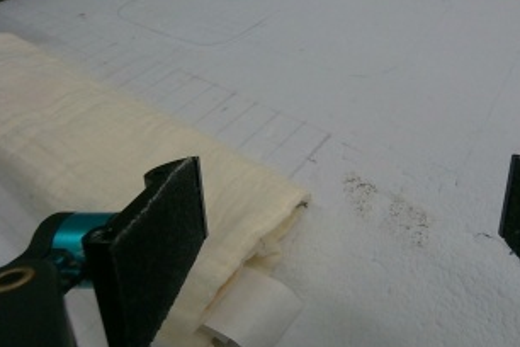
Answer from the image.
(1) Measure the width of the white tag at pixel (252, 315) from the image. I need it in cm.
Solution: Approx. 2.8 centimetres.
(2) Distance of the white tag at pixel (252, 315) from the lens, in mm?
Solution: Approx. 147 millimetres.
